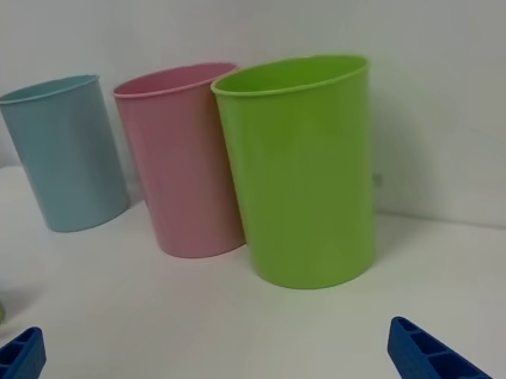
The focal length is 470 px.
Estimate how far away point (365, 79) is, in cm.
41.2
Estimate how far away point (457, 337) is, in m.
0.393
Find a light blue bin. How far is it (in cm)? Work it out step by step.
Position in the image: (66, 142)
Opposite edges: (24, 166), (112, 142)
Apparent span = √((112 − 24)² + (166 − 142)²) = 91 px
Real span ≈ 13.8 cm
Depth = focal length × real span ÷ apparent span = 470 × 13.8 ÷ 91 = 71.3 cm
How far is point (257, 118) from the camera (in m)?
0.420
